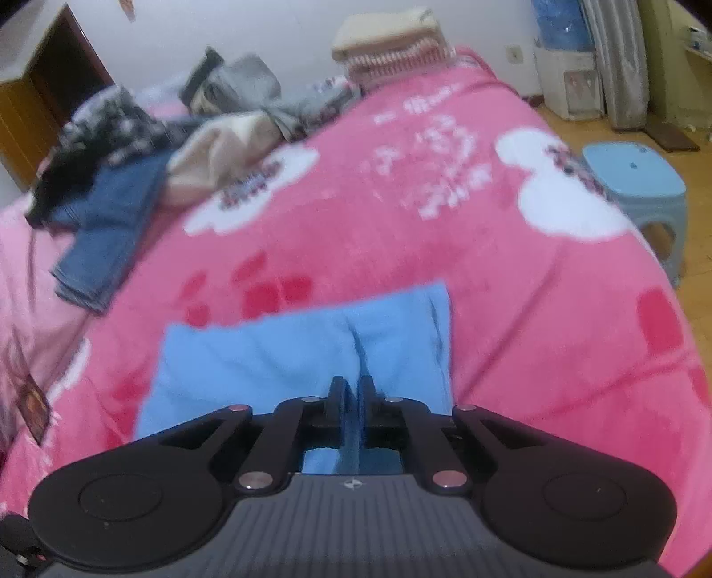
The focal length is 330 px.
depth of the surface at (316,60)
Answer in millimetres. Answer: roughly 1256 mm
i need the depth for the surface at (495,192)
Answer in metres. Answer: roughly 0.24 m
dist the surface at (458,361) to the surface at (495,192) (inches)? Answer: roughly 6 in
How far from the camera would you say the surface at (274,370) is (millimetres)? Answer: roughly 173 mm
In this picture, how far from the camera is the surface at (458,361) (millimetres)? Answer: roughly 166 mm
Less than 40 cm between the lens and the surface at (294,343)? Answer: yes
